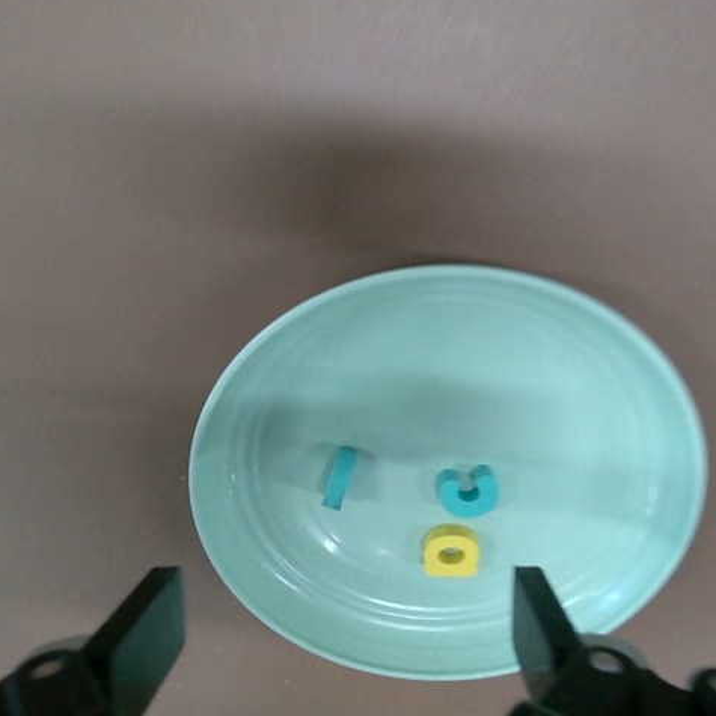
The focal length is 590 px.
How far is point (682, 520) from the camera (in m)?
0.225
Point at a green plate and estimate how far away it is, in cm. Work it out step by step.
Position in the image: (591, 370)
Opposite edges: (214, 568), (677, 374)
Span in the image = √((677 - 214)² + (568 - 374)²) = 502 px
Real span ≈ 19.1 cm
Distance from the camera = focal length · real span / span in the image = 590 · 19.1 / 502 = 22.4 cm
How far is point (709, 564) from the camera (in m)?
0.268
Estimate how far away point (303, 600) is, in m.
0.261
